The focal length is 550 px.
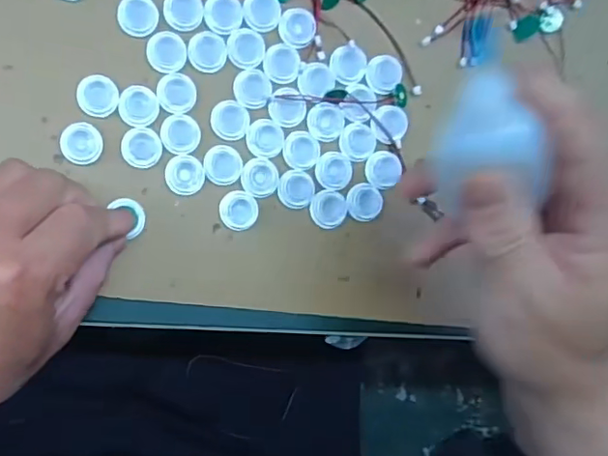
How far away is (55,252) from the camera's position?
230 mm

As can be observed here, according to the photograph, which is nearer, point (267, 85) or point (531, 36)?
point (267, 85)

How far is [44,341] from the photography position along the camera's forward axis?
23.9 centimetres

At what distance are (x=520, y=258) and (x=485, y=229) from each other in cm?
1.8

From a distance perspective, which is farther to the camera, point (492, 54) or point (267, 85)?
point (492, 54)

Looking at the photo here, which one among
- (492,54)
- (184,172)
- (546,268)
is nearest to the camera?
(546,268)

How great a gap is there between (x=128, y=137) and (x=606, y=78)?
0.308 meters

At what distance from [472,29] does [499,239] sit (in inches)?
7.50

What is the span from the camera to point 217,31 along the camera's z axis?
333mm

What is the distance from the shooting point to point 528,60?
40.5cm

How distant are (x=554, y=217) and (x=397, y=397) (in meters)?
0.952

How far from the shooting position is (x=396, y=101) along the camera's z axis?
365 millimetres

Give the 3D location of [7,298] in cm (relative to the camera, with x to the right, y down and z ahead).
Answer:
(-12.6, 2.9, 21.1)

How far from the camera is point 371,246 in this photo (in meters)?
0.356

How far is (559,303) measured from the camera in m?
0.254

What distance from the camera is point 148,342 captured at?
428 millimetres

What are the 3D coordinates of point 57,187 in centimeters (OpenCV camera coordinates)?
(-11.8, -2.0, 24.9)

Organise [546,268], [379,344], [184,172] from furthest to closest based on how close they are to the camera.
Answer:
[379,344], [184,172], [546,268]

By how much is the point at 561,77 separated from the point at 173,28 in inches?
9.83

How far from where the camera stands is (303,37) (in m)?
0.348

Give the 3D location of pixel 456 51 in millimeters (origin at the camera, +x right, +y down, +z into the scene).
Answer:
(87, -105, 382)

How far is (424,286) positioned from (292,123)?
13.0 cm

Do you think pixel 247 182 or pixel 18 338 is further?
pixel 247 182
